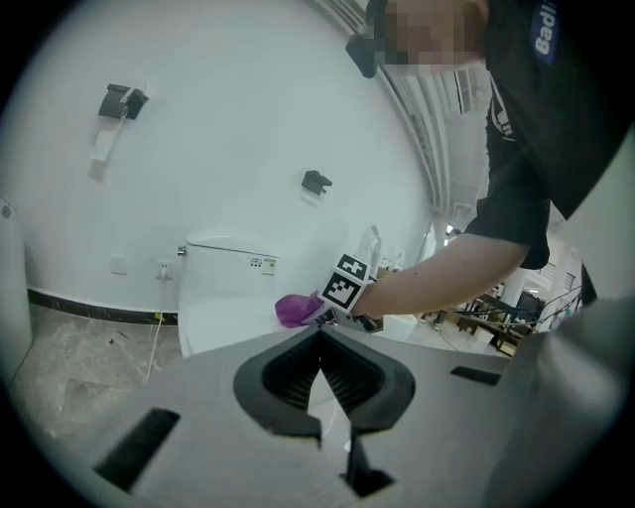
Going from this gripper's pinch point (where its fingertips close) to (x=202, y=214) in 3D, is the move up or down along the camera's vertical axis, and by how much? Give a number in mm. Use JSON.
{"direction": "up", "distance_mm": 238}

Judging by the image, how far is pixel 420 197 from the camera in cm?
254.5

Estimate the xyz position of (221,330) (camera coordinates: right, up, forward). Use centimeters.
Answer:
(-24.8, -20.1, 32.1)

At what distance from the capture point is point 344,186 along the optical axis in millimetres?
1165

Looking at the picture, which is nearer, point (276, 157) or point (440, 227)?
point (276, 157)

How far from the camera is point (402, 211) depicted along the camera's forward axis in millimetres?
2123

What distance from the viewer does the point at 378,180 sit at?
1.450m

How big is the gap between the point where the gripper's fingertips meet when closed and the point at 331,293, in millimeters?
156

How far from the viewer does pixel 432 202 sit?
10.477ft

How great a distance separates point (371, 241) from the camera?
1094 millimetres

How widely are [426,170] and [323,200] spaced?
94.65 inches

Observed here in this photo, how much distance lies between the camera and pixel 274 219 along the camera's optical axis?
88.1 cm

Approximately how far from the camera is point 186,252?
0.401 m

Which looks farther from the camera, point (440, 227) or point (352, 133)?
point (440, 227)

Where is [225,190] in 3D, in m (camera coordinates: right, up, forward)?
(-0.461, 0.313, 0.646)

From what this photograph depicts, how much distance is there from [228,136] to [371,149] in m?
1.237

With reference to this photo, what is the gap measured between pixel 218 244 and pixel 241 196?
35.9cm

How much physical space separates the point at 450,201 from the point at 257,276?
13.823 ft

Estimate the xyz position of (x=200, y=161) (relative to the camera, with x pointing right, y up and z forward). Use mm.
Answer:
(-541, 422, 522)

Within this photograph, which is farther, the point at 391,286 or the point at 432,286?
the point at 391,286

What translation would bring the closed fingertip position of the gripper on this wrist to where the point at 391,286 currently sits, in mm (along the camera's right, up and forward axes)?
(118, -4, 131)

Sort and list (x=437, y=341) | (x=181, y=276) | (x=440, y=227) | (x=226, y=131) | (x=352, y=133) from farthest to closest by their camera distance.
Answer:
(x=440, y=227), (x=437, y=341), (x=352, y=133), (x=226, y=131), (x=181, y=276)

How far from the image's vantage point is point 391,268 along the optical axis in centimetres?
141.2

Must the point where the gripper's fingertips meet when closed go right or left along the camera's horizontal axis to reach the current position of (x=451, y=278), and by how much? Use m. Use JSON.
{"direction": "right", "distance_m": 0.183}

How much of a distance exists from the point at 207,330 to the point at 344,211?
1222mm

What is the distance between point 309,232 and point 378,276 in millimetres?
769

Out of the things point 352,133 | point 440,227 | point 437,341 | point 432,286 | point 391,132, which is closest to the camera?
point 432,286
